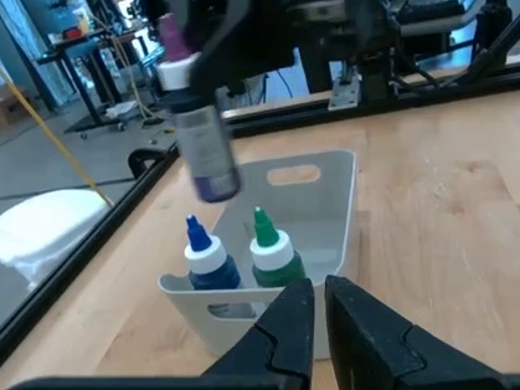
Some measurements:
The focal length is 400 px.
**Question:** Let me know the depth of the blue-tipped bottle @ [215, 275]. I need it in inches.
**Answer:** Measured from the camera, the blue-tipped bottle @ [215, 275] is 11.1 in away.

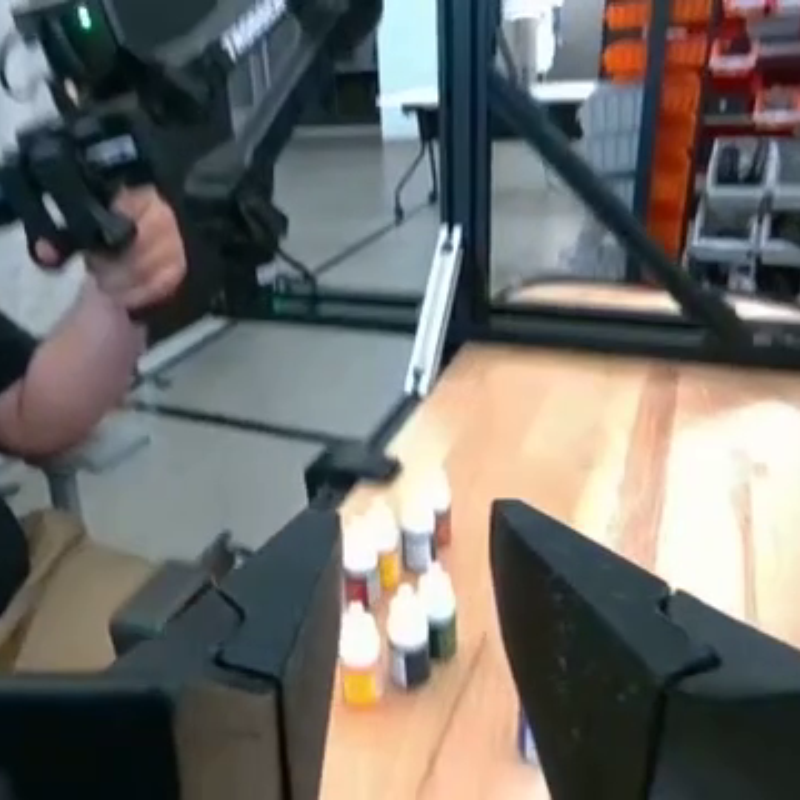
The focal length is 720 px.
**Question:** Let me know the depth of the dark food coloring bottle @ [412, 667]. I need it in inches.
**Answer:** Measured from the camera, the dark food coloring bottle @ [412, 667] is 12.5 in away.

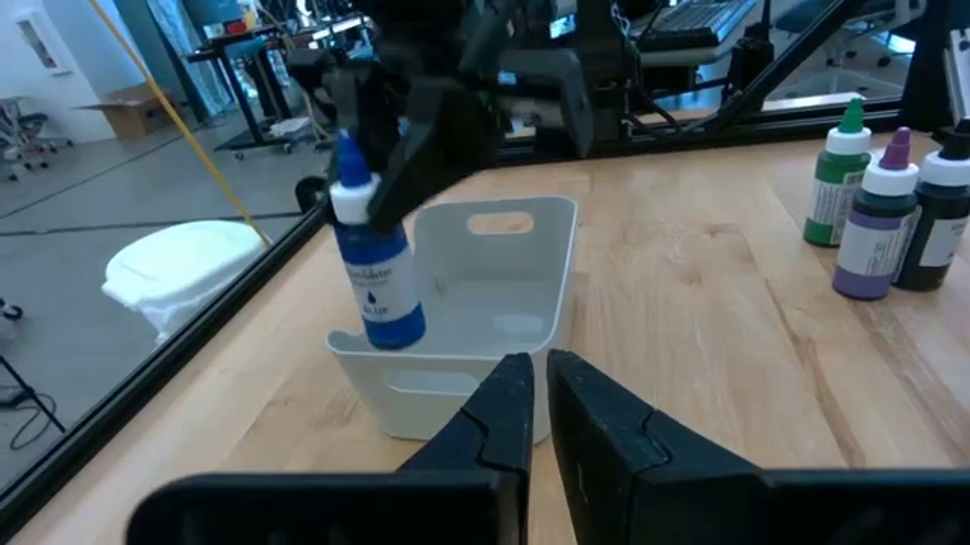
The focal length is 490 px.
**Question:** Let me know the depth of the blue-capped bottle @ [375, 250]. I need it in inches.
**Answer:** Measured from the camera, the blue-capped bottle @ [375, 250] is 9.8 in away.

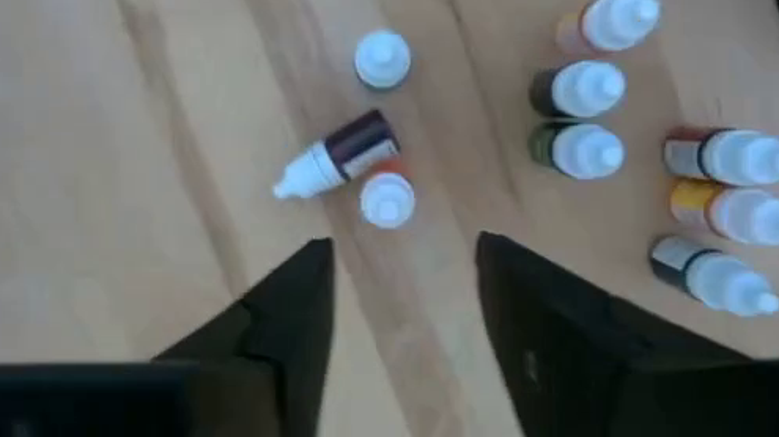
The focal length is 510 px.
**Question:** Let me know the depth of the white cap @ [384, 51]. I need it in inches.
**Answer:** Measured from the camera, the white cap @ [384, 51] is 6.0 in away.

